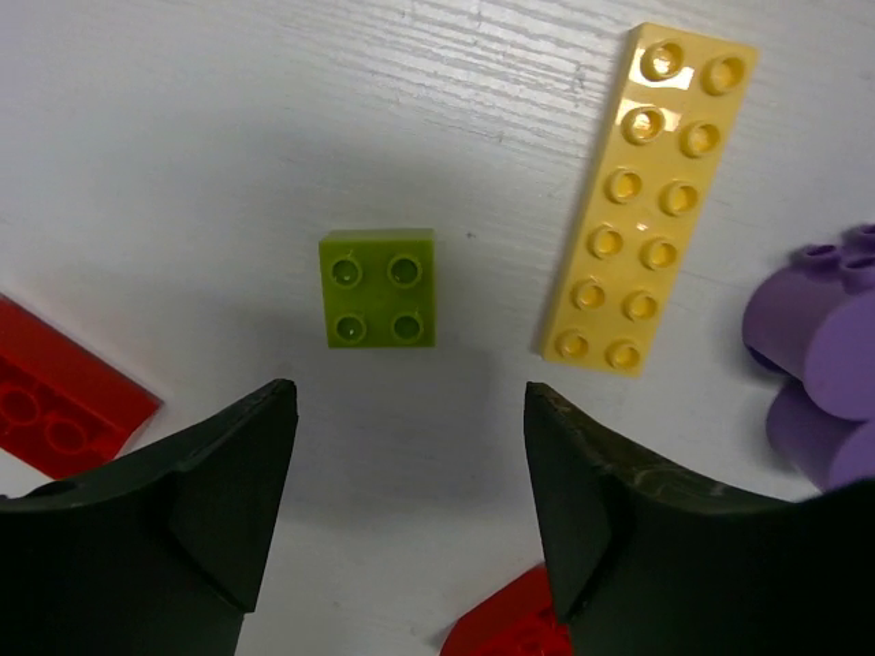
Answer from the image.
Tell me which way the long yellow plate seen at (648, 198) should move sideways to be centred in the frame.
Left.
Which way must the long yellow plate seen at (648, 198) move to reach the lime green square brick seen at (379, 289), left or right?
Left.
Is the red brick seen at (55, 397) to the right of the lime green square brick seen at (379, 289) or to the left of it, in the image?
Left.
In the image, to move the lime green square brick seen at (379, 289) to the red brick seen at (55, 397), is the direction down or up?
Down.
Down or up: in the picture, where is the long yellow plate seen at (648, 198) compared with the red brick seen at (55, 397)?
Up.
